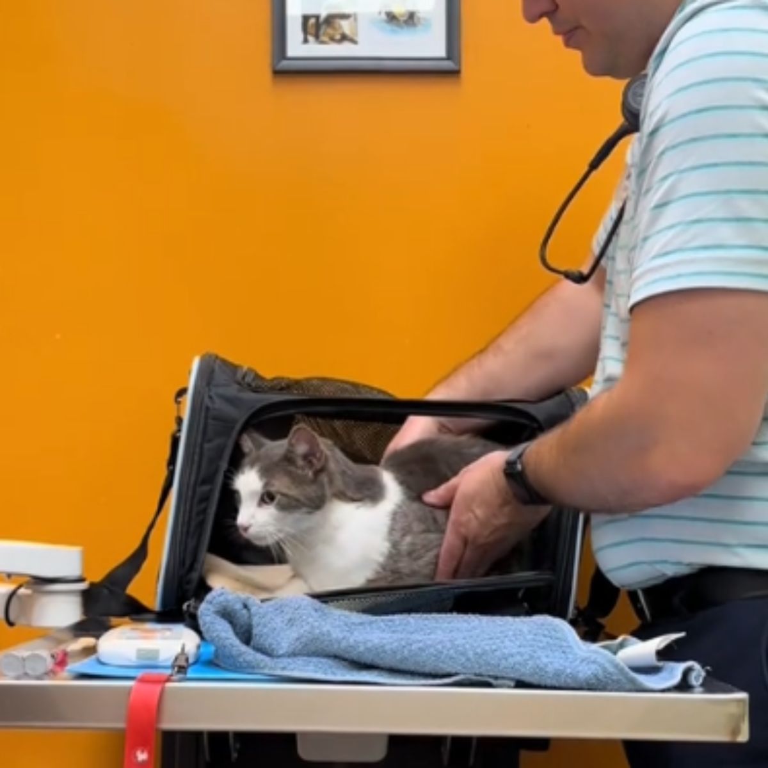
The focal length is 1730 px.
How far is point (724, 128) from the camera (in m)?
1.59
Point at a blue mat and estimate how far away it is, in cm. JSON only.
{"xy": [192, 671], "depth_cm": 155.5}
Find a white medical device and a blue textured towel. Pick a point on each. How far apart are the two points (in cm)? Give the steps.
White medical device: pixel (147, 645), depth: about 159.8 cm
Blue textured towel: pixel (417, 646), depth: about 153.9 cm
Gap across the image: about 24.8 cm
Depth gap = 159.8 - 153.9 = 5.9 cm
Distance = sqrt(gap across the image^2 + depth gap^2) = sqrt(24.8^2 + 5.9^2) = 25.5 cm
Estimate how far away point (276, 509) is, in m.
2.19
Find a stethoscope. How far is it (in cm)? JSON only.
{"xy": [594, 164], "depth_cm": 199.7}
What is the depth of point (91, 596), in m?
1.91
